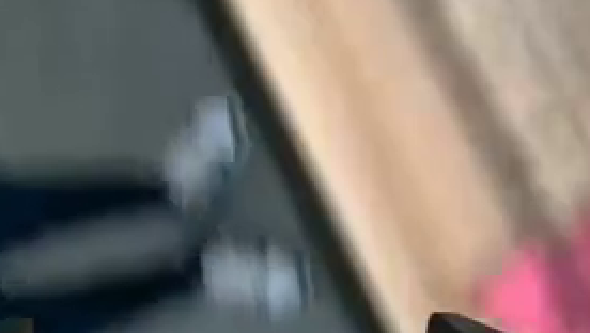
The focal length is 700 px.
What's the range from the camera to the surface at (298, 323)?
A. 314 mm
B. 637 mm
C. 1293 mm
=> C. 1293 mm
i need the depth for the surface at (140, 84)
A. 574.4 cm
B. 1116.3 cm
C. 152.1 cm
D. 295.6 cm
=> C. 152.1 cm
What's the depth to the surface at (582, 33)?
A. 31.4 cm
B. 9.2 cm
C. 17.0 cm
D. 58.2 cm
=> A. 31.4 cm
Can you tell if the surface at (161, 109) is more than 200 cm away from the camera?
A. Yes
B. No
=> B. No
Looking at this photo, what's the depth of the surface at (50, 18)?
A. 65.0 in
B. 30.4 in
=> A. 65.0 in
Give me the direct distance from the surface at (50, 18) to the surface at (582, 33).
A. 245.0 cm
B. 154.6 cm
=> B. 154.6 cm
